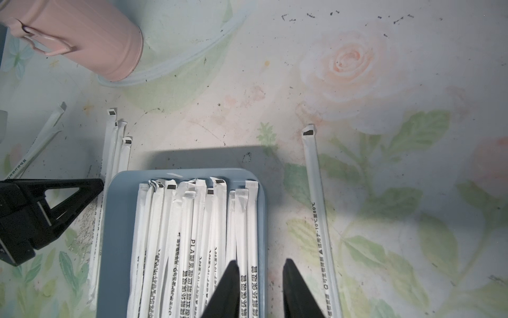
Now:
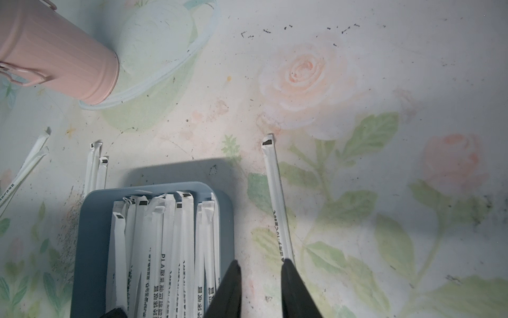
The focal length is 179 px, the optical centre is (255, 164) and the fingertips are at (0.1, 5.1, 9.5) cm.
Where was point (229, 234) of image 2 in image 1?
[263, 223]
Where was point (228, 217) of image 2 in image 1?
[262, 206]
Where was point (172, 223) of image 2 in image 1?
[202, 209]
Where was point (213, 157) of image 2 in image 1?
[247, 144]
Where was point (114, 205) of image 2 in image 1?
[139, 188]
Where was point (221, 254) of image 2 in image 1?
[259, 242]
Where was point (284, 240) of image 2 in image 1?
[322, 232]
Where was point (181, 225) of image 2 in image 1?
[212, 211]
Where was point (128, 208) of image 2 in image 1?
[155, 191]
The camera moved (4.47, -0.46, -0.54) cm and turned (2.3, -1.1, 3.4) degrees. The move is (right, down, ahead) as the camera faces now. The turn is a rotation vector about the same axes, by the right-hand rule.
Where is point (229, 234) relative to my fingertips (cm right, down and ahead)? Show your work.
In image 1: (263, 223)
Lens distortion: small
With the camera's turn undone = (263, 223) rotated by (-2.3, 1.1, -3.4) degrees = (270, 230)
Parallax in x = 270 - 229 = 41 px
Pixels from centre = 270 - 255 = 15 px
Depth = (focal length * move right - pixels from centre * move ahead) / parallax = (179 * 4.47 - 15 * (-0.54)) / 41 = (800.13 - (-8.1)) / 41 = 808.23 / 41 = 19.7 cm
Right of the camera: about -2.9 cm
Down from the camera: about 7.1 cm
Offset = (right, down, depth) - fingertips = (-2.9, 7.1, 19.7) - (0.1, 5.1, 9.5) = (-3.0, 2.0, 10.2) cm
Between the fingers? no
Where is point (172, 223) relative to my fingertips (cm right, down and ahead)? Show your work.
In image 1: (202, 209)
Lens distortion: small
With the camera's turn undone = (202, 209) rotated by (-2.3, 1.1, -3.4) degrees = (208, 219)
Parallax in x = 208 - 172 = 36 px
Pixels from centre = 208 - 255 = -47 px
Depth = (focal length * move right - pixels from centre * move ahead) / parallax = (179 * 4.47 - (-47) * (-0.54)) / 36 = (800.13 - 25.38) / 36 = 774.75 / 36 = 21.5 cm
Right of the camera: about -10.1 cm
Down from the camera: about 6.6 cm
Offset = (right, down, depth) - fingertips = (-10.1, 6.6, 21.5) - (0.1, 5.1, 9.5) = (-10.2, 1.5, 12.0) cm
Between the fingers? no
